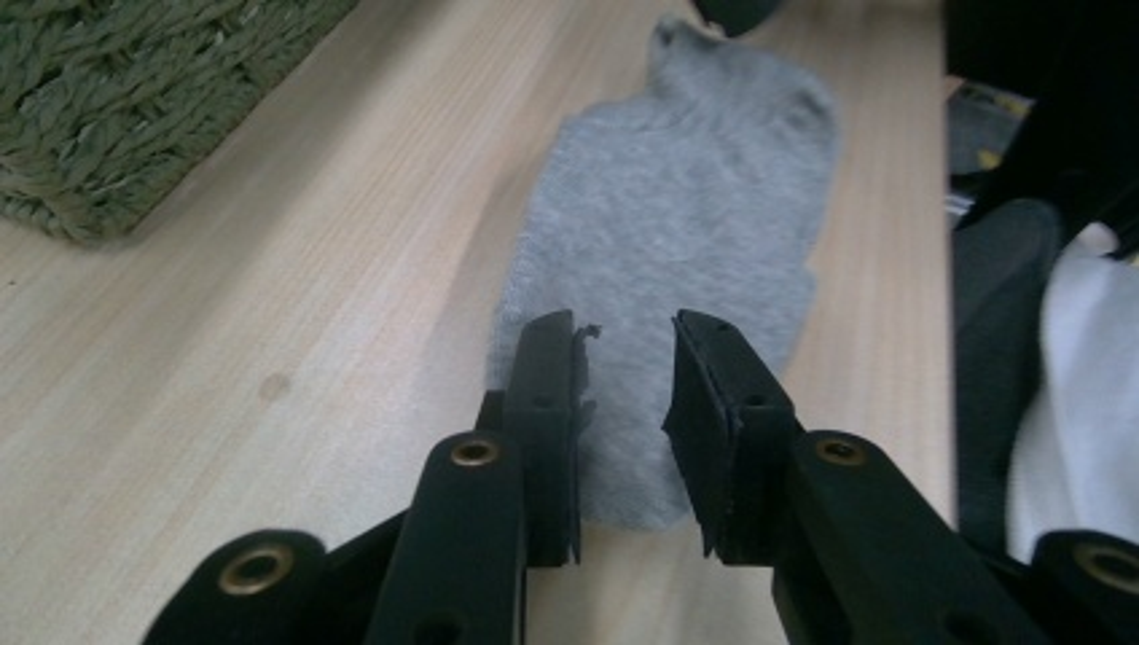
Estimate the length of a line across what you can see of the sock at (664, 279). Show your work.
True size ≈ 7.3 cm
Opposite edges: (524, 225), (797, 332)
Apparent size = √((797 − 524)² + (332 − 225)²) = 293 px
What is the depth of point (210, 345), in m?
0.12
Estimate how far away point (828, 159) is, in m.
0.18
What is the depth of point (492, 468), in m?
0.07
